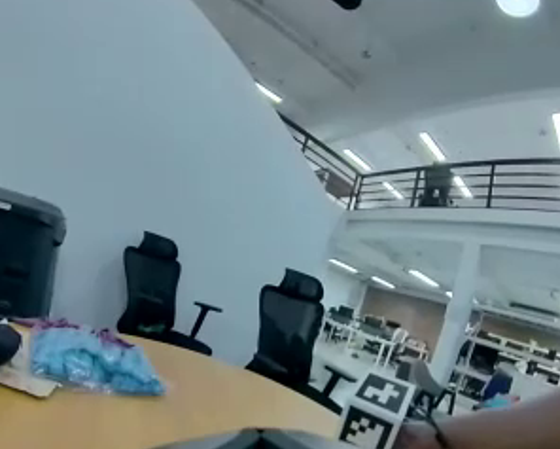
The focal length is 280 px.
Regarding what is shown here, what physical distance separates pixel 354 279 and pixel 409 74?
3842 millimetres

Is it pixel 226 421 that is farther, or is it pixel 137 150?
pixel 137 150

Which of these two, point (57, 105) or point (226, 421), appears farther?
point (57, 105)

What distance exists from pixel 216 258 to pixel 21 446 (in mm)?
2288

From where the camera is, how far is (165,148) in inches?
84.76

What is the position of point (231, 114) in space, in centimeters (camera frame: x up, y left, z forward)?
(99.6, 42.0, 255.3)

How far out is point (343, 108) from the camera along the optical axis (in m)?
5.314

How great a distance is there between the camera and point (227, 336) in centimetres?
252.7

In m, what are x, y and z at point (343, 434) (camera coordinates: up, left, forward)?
(-0.233, -0.076, 0.262)

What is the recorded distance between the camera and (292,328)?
1.729 meters

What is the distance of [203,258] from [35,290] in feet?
4.568

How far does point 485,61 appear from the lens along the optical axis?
150.11 inches

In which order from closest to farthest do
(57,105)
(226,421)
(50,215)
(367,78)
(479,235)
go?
(226,421)
(50,215)
(57,105)
(479,235)
(367,78)

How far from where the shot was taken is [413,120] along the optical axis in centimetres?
468.6

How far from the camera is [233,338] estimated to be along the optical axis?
101.04 inches

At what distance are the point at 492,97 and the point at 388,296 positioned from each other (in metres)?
3.882

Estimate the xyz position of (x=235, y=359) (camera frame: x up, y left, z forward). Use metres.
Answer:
(-1.322, 0.440, 2.576)

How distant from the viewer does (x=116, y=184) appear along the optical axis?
190.3 cm

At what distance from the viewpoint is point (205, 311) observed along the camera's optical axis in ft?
6.418

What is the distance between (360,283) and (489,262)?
2.463m

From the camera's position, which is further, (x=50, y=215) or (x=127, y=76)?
(x=127, y=76)

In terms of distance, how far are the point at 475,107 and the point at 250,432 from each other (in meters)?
5.455

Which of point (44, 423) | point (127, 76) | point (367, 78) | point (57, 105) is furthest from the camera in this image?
point (367, 78)
